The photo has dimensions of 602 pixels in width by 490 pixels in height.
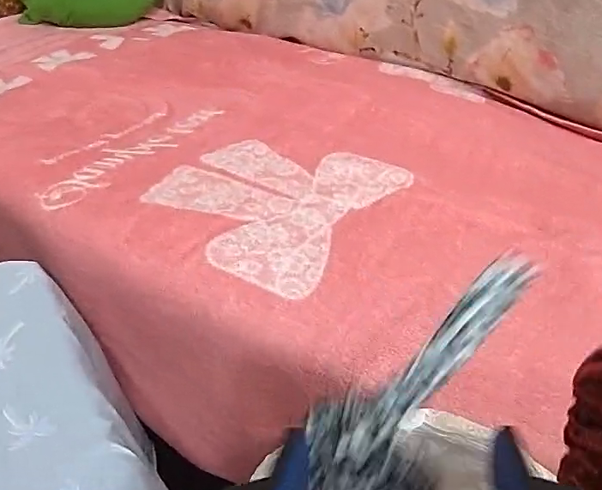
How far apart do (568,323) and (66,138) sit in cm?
61.1

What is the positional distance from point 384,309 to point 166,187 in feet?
0.86

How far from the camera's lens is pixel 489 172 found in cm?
64.6

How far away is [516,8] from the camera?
76.5 cm

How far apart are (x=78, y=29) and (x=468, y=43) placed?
0.79m

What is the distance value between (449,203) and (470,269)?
0.362 ft

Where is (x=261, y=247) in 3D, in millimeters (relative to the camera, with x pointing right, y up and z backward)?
(-36, -2, -473)

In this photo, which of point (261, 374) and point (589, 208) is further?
point (589, 208)

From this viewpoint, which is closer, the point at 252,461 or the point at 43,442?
the point at 43,442

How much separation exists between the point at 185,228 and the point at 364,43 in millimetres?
646

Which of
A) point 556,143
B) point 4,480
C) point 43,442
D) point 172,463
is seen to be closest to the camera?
point 4,480

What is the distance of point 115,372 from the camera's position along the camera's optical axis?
53.9 cm

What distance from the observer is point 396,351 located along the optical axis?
0.40 meters

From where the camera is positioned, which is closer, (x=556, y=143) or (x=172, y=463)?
(x=172, y=463)

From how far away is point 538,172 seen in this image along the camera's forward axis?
65.9 centimetres

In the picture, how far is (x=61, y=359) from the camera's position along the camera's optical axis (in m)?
0.41

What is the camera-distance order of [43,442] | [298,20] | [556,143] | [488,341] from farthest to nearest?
[298,20] > [556,143] > [488,341] > [43,442]

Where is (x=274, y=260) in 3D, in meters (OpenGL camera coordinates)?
(-0.023, -0.013, -0.462)

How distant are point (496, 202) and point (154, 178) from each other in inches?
15.18

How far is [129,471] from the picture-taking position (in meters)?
0.34

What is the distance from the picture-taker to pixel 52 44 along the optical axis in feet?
2.98

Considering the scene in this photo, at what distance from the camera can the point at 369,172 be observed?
608mm

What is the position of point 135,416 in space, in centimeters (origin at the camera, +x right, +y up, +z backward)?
(-19.0, -18.3, -54.7)
